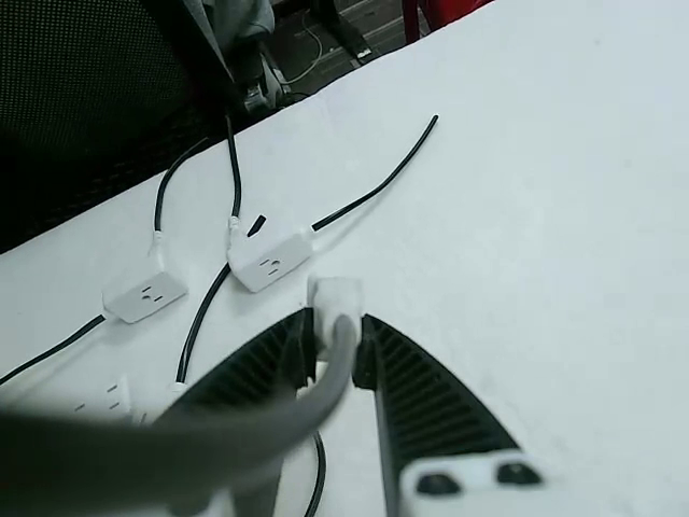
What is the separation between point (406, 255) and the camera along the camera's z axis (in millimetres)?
297

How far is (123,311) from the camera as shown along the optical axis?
325mm

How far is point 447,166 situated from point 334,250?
0.09 meters

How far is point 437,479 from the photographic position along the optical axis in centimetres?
7.6

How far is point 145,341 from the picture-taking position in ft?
1.07

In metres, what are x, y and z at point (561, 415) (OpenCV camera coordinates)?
(0.101, 0.074, 0.223)

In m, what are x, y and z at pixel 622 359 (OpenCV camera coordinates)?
(0.132, 0.050, 0.228)

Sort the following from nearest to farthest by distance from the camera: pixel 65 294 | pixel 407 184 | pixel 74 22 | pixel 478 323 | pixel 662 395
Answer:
pixel 662 395 → pixel 478 323 → pixel 407 184 → pixel 65 294 → pixel 74 22

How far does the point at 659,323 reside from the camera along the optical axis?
0.23m

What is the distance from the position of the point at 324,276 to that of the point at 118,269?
172 mm

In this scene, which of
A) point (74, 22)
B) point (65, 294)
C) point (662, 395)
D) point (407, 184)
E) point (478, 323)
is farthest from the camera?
point (74, 22)

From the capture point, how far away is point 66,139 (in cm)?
53.6

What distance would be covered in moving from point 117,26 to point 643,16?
0.45m

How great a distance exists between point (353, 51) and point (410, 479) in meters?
1.65

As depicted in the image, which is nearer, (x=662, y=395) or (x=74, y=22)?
(x=662, y=395)

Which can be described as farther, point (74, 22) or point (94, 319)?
point (74, 22)

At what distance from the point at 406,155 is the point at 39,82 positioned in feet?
1.24

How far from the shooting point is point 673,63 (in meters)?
0.31

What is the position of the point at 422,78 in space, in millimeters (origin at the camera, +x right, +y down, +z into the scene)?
(65, -135, 383)

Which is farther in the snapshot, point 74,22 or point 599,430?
point 74,22

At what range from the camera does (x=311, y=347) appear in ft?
0.43

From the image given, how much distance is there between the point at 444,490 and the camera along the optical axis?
7.4 centimetres

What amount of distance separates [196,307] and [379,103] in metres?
0.21
